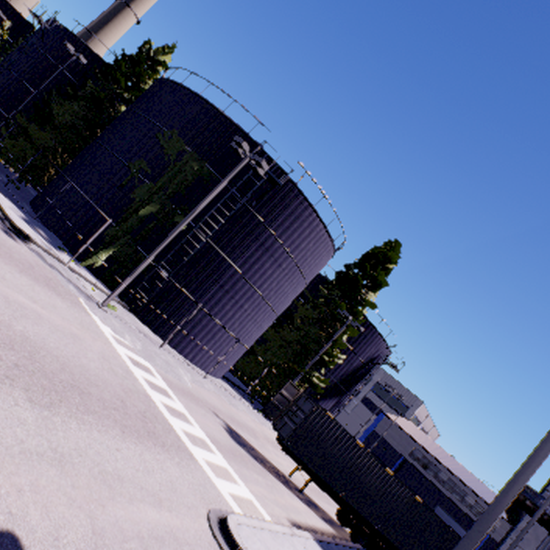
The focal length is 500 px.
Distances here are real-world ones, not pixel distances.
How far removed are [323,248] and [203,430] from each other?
17616 millimetres

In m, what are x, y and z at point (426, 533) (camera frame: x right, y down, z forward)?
(7.34, 12.63, 25.62)

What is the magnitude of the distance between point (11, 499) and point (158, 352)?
1787 centimetres

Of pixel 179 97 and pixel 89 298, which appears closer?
pixel 89 298

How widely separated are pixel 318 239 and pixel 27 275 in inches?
772

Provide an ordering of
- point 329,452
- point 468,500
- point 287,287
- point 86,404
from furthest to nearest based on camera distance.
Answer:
point 468,500 > point 287,287 > point 329,452 > point 86,404

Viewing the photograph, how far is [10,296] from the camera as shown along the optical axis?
14.0 meters

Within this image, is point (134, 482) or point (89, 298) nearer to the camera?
point (134, 482)

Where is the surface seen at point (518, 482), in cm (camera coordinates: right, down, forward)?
(348, 296, 755)

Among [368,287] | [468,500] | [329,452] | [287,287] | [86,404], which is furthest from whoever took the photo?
[468,500]

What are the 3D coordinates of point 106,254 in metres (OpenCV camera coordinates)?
(-9.23, -1.16, 26.70)

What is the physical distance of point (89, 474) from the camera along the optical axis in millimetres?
9361

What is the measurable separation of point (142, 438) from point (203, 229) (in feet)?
55.8

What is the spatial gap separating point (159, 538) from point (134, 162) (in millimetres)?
23606

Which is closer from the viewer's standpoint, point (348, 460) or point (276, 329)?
point (348, 460)

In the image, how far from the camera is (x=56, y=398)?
10.9 m

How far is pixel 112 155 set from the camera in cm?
3000

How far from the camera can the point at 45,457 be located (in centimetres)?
859

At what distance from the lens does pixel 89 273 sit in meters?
27.0

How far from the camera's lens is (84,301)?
21.4 meters

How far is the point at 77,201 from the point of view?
29.1 meters

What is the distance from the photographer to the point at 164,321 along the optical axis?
28.9 m

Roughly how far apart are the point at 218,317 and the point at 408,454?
48905 mm
